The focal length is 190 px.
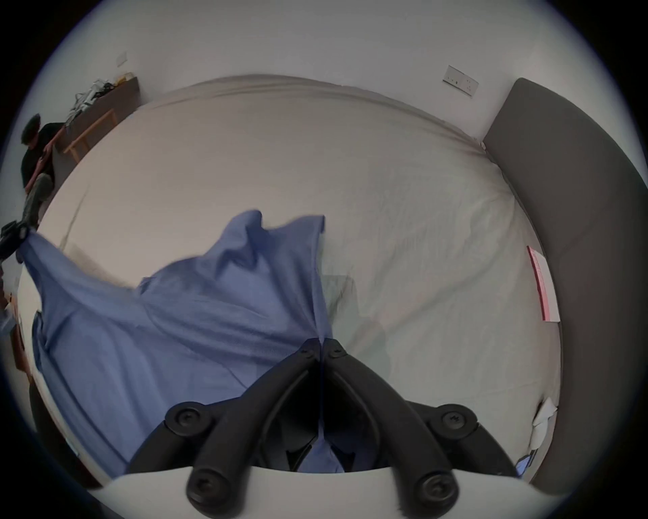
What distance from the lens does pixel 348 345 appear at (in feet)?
0.60

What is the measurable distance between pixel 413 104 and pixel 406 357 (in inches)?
41.75

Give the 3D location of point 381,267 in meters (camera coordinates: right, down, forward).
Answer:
(0.071, 0.009, 0.231)

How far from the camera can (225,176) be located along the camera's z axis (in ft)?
0.89

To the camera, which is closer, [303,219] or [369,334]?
[369,334]

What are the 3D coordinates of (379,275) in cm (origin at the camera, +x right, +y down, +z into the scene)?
(6.8, 1.9, 22.6)

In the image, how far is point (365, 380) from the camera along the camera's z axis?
6.6cm

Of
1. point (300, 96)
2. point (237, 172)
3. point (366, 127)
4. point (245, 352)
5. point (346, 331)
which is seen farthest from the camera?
point (300, 96)

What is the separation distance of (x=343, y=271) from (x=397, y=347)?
0.353 feet

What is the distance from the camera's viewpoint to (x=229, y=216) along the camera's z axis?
23.5cm

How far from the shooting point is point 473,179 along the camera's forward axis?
15.96 inches

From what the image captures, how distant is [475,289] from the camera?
23.7 centimetres

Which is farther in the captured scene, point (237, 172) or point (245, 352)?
point (237, 172)

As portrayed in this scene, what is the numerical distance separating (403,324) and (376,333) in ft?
0.12

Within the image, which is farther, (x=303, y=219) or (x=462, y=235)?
(x=462, y=235)

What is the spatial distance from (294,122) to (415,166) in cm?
30.1

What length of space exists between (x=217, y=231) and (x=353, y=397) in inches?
9.38

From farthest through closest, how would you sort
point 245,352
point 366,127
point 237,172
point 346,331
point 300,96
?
point 300,96, point 366,127, point 237,172, point 346,331, point 245,352

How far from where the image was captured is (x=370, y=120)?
0.45 m

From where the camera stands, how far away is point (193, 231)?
21.8 cm

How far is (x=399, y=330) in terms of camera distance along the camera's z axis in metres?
0.20

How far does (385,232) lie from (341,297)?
4.52 inches

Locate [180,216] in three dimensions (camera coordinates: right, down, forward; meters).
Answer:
(-0.210, -0.064, 0.225)
